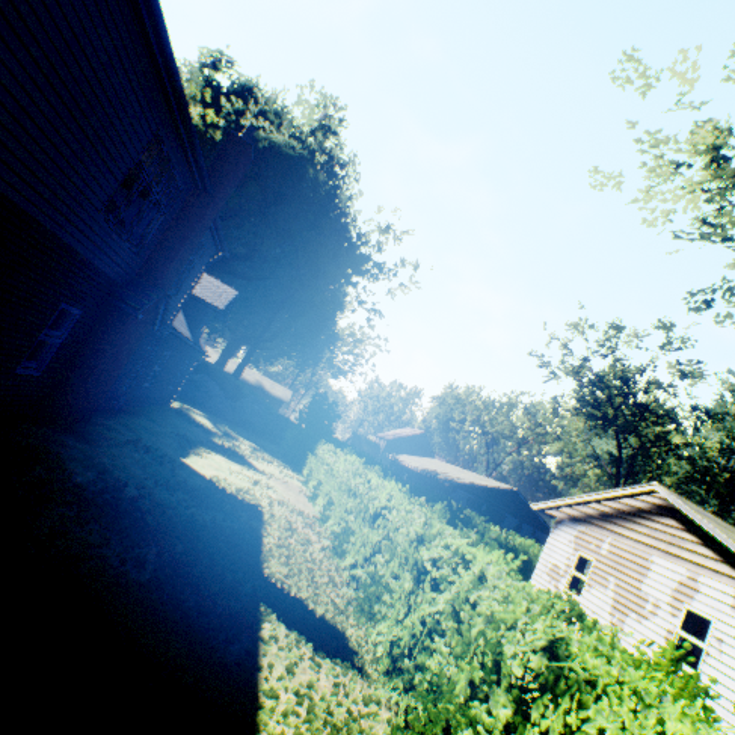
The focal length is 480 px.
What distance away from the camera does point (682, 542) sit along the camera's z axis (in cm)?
1475

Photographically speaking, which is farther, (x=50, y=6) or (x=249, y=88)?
(x=249, y=88)

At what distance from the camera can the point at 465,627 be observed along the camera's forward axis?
246 inches

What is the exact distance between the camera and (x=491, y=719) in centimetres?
518

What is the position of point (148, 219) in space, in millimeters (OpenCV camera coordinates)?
(-7901, -5405, 17840)

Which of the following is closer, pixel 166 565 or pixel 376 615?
pixel 166 565

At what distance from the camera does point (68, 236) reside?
345 inches

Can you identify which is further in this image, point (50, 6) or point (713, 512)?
point (713, 512)

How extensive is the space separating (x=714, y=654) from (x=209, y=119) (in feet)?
159

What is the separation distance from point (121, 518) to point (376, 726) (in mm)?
5191

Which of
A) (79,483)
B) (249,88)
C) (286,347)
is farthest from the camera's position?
(286,347)

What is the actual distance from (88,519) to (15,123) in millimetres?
5516

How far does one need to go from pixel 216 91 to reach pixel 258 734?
5637 centimetres

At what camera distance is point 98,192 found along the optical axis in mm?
8869

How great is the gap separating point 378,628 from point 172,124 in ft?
34.5

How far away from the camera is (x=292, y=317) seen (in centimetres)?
6370

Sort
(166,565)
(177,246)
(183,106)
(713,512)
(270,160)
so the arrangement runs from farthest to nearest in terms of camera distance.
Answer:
(713,512)
(270,160)
(177,246)
(183,106)
(166,565)

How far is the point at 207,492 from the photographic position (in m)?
12.7

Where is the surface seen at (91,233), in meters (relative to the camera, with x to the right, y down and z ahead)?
(-5.23, -2.58, 9.42)

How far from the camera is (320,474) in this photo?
75.7 ft

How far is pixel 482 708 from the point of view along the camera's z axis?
5.29m

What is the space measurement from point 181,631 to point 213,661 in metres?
0.59

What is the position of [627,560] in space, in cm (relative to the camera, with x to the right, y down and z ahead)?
(896, 663, 1636)
